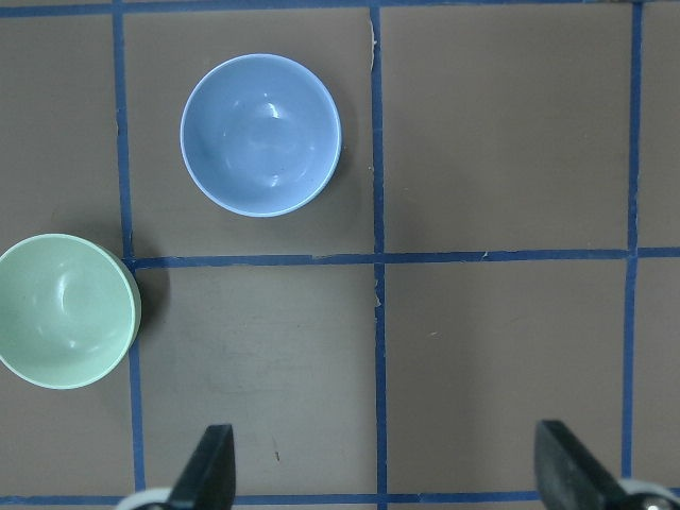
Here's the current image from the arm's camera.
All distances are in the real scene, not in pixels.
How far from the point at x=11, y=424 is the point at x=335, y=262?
14.3in.

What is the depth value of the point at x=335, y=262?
18.6in.

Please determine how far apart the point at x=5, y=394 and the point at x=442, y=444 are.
17.2in.

